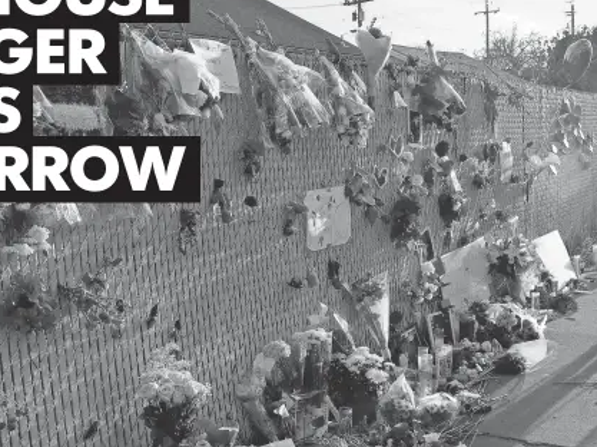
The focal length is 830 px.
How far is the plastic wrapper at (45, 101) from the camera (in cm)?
343.9
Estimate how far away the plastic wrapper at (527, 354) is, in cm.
669.9
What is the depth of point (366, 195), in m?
5.734
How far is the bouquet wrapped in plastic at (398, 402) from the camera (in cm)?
503.1
